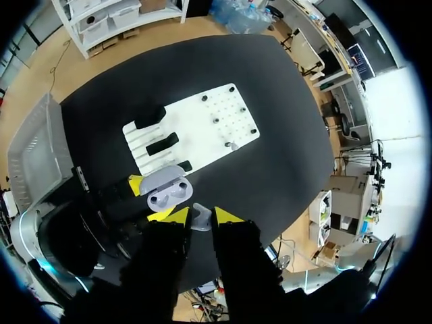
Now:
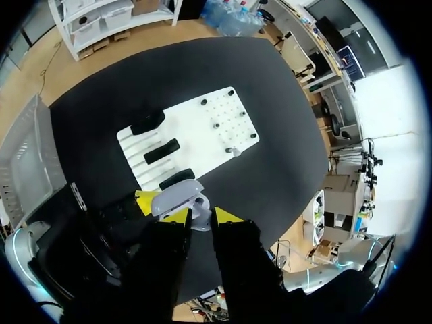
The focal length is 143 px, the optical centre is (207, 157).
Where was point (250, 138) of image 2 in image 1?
[250, 134]
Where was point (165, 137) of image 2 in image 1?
[166, 131]
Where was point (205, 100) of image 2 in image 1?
[205, 97]
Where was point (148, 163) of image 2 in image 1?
[150, 154]
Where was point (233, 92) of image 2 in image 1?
[233, 88]
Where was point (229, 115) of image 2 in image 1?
[229, 110]
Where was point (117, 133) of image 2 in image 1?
[123, 127]
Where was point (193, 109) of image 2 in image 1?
[193, 105]
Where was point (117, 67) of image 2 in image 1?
[124, 66]
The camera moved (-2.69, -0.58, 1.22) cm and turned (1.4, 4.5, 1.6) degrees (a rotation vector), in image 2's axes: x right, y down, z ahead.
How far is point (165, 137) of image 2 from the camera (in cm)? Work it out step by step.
Match in image 1: (166, 131)
Lens distortion: small
With the camera's turn undone = (166, 131) rotated by (-1.4, -4.5, -1.6) degrees = (153, 135)
Parallax in x = 153 − 165 = -12 px
Pixels from centre = 153 − 207 = -54 px
Depth = (focal length × move right − pixels from centre × move ahead) / parallax = (143 × (-2.69) − (-54) × 1.22) / (-12) = (-384.67 − (-65.88)) / (-12) = -318.79 / (-12) = 26.6 cm
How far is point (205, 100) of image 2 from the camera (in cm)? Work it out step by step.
Match in image 1: (205, 97)
Lens distortion: too large to triangulate
Depth ≈ 29.4 cm
